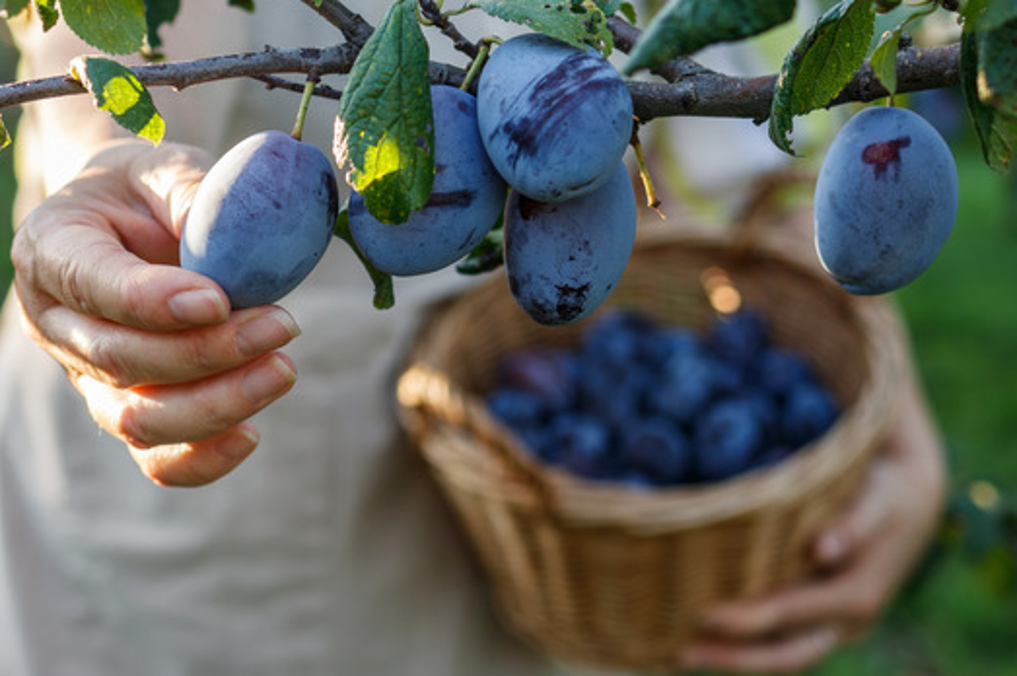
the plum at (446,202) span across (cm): 3.5
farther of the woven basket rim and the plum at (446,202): woven basket rim
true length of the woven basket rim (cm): 24.5
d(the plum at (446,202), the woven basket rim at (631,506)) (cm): 37.3
